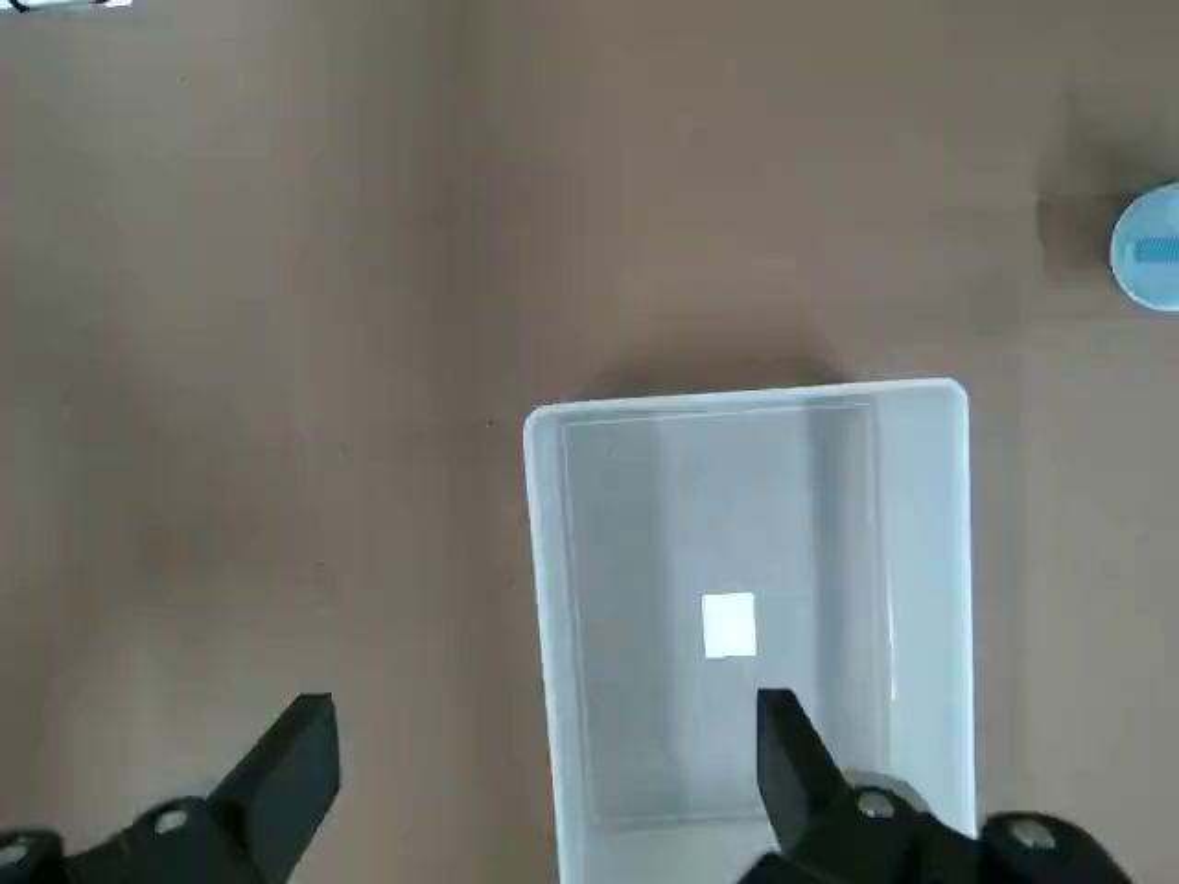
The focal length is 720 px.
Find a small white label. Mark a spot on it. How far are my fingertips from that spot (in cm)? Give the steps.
Where the fingertips would meet: at (552, 695), depth ≈ 15.6 cm
Small white label: at (730, 621), depth ≈ 49.3 cm
Ahead = object depth − fingertip depth = 49.3 − 15.6 = 33.7 cm
Right of the fingertips ≈ 10.4 cm
Down from the fingertips ≈ 6.8 cm
Distance = √(ahead² + right² + down²) = √(33.7² + 10.4² + 6.8²) = 35.9 cm
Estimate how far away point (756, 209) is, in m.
0.47
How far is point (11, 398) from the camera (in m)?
0.49
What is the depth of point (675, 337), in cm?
47.8
